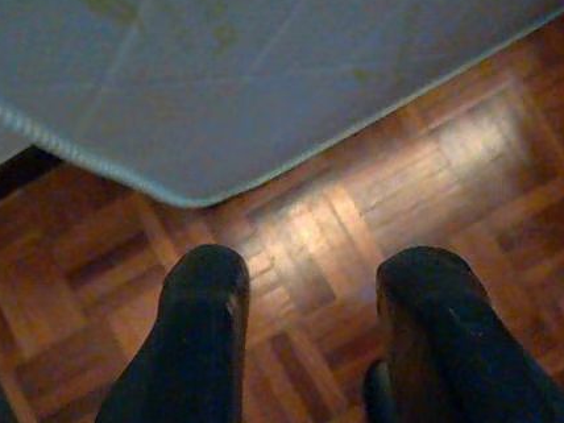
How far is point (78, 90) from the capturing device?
0.293 m

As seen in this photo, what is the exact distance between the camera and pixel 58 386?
69.6cm

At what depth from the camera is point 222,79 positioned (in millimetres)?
360

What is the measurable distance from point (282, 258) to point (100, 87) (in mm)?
406

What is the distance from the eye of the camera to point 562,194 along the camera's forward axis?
64.6 cm

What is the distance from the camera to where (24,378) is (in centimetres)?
70.4

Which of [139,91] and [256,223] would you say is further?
[256,223]

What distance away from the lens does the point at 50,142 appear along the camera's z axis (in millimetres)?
325

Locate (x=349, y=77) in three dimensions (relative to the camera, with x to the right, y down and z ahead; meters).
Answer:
(0.059, -0.117, 0.478)

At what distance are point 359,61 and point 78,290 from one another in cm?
47.3

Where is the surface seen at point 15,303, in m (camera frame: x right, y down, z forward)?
(-0.361, 0.125, 0.713)

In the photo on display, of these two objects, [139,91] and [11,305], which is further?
[11,305]

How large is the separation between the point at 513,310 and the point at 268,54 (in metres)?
0.458

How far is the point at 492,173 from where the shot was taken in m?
0.654

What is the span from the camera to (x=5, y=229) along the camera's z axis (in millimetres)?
721

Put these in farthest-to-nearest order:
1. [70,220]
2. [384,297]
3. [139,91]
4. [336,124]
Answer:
[70,220]
[336,124]
[139,91]
[384,297]

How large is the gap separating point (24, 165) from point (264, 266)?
12.71 inches

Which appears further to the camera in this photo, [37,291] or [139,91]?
[37,291]

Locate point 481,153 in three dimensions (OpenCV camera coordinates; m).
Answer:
(0.241, -0.070, 0.657)

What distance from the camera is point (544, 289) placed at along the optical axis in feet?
2.102

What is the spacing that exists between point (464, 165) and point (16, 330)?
62.1 centimetres

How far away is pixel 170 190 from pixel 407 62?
0.864 feet

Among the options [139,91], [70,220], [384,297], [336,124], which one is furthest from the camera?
[70,220]
